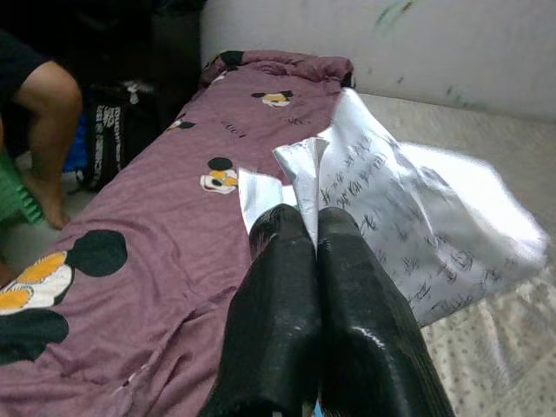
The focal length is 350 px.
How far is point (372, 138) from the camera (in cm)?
10.4
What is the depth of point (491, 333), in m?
0.530
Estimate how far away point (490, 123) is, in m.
1.233
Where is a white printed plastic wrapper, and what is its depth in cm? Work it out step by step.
Location: (453, 238)
Endpoints: (317, 137), (506, 285)
Apparent size = sqrt((506 - 317)^2 + (285 - 137)^2) = 240 px
Physical size: about 6.5 cm
Distance = focal length * physical size / apparent size = 350 * 6.5 / 240 = 9.5 cm
